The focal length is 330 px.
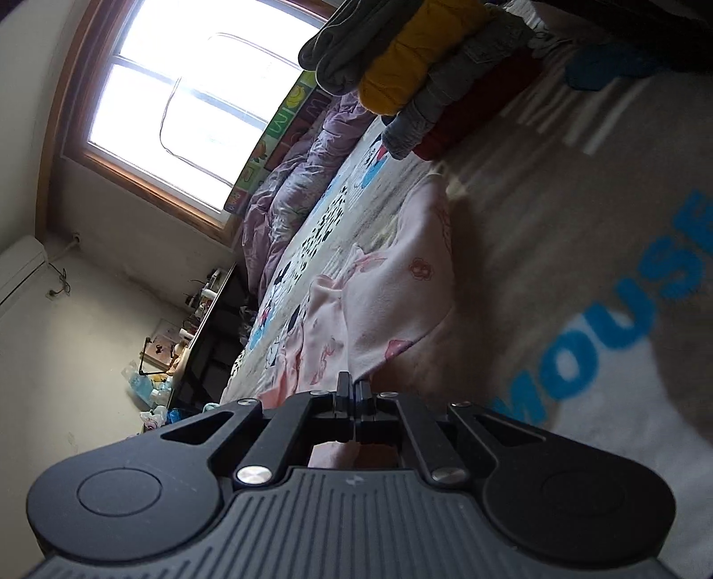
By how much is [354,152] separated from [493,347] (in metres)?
1.095

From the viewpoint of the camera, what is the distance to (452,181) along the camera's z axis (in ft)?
0.963

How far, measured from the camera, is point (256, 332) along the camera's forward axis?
3.224 ft

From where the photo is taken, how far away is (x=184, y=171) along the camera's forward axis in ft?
5.657

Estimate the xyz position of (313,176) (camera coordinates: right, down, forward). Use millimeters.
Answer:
(-167, -530, 1340)

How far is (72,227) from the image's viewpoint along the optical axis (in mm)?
1843

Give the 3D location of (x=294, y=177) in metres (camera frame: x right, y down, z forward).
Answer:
(-0.263, -0.561, 1.427)

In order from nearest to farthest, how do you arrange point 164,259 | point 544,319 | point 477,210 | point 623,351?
point 623,351
point 544,319
point 477,210
point 164,259

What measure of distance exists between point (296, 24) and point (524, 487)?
77.75 inches

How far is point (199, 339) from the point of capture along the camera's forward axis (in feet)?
5.131

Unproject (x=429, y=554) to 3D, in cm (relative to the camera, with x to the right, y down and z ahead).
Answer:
(1.2, 3.8, 3.8)

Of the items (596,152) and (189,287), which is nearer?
(596,152)

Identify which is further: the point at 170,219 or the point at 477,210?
the point at 170,219

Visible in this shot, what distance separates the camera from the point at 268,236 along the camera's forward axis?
1564mm

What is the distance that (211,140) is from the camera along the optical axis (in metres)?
1.621

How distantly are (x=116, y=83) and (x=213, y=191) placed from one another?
106.2 cm

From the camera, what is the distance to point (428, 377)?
194mm

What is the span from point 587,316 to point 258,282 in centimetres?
174.3

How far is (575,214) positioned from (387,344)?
12.1cm

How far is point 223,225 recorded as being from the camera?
191.4 centimetres

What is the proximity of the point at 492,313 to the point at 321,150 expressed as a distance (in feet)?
4.329

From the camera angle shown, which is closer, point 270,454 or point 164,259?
point 270,454

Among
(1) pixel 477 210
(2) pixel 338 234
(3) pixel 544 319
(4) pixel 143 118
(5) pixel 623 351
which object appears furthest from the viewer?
(4) pixel 143 118
